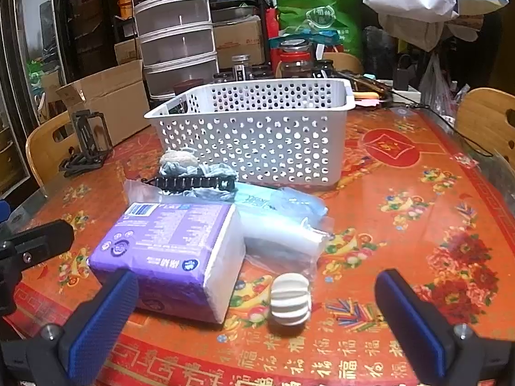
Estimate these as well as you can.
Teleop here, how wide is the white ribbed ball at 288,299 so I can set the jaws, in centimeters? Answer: 3.3 cm
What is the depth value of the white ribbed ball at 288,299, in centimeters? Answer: 20.7 cm
